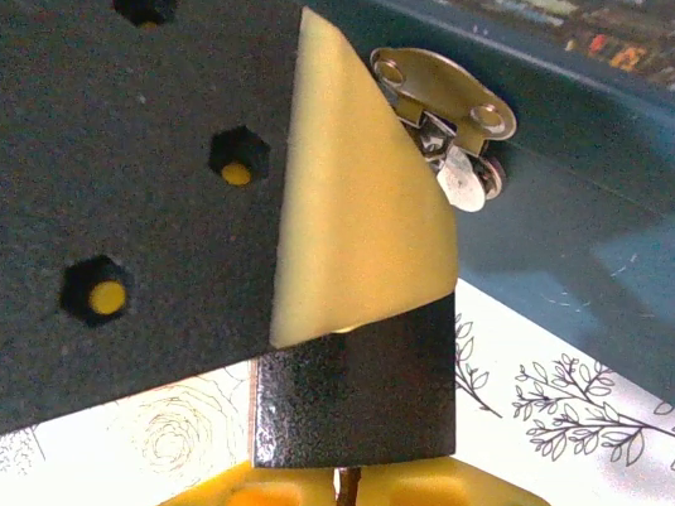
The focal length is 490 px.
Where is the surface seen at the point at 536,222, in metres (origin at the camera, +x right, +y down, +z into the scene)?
(0.035, -0.005, 0.086)

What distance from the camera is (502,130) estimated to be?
2.79 inches

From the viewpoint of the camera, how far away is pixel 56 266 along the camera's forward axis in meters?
0.04

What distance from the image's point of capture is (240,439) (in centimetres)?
12.1

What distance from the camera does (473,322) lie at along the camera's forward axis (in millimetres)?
122

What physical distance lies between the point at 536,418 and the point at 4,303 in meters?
0.11

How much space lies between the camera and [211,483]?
0.07m

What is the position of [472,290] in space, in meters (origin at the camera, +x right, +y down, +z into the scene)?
(0.034, 0.010, 0.125)

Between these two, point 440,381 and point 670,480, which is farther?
point 670,480

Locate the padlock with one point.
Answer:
(448, 91)

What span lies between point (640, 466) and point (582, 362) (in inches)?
0.95

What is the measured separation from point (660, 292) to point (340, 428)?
56mm

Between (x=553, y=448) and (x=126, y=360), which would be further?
(x=553, y=448)

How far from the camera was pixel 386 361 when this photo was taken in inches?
2.84

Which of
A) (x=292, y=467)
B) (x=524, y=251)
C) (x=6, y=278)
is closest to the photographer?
(x=6, y=278)

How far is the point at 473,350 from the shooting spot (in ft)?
0.39

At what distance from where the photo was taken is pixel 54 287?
1.57 inches

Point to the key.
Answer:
[350,502]

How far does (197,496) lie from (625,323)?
82 mm
